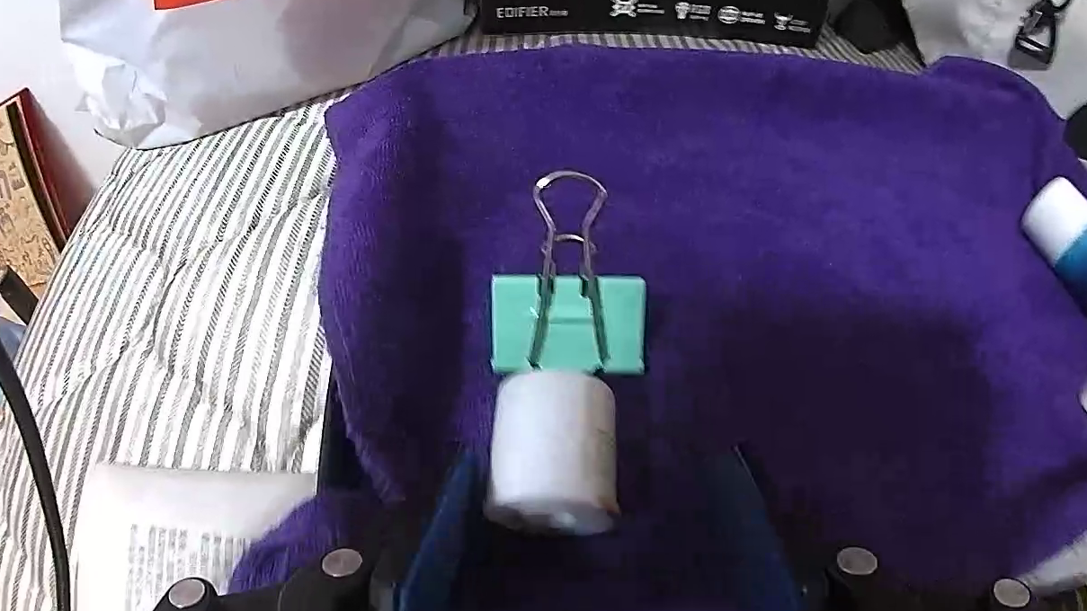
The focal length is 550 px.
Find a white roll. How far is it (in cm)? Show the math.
Position in the image: (554, 429)
Endpoints: (491, 448), (614, 455)
Size in pixels = sqrt((614 - 491)^2 + (455 - 448)^2) = 123 px
True size ≈ 2.7 cm
Distance = focal length * true size / size in pixels = 550 * 2.7 / 123 = 12.1 cm
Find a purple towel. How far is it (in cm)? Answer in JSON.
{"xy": [854, 308], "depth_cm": 17.3}
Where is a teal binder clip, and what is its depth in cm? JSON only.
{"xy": [554, 320], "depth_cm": 14.8}
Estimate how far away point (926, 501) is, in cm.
13.3
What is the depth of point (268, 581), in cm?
8.4
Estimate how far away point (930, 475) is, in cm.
13.8
